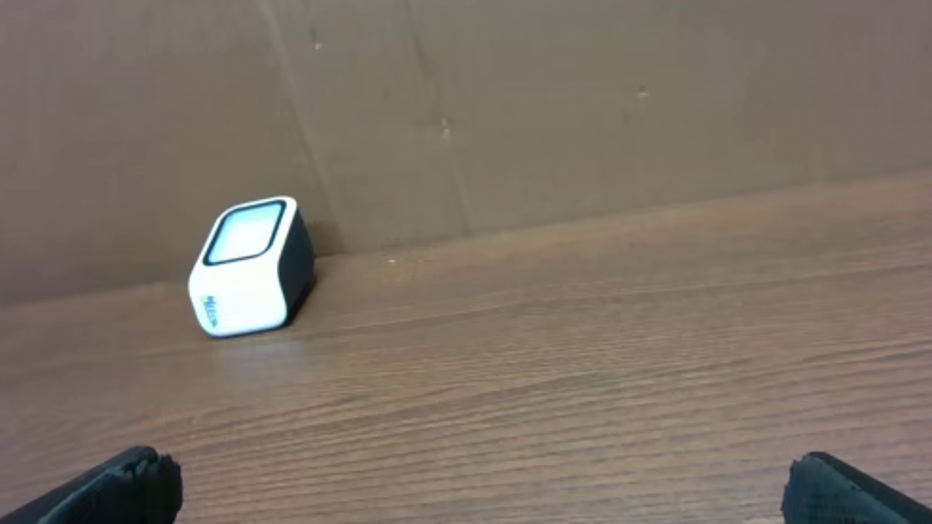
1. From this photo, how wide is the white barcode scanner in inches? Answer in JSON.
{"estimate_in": 4.5}
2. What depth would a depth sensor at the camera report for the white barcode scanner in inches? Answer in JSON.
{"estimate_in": 21.6}
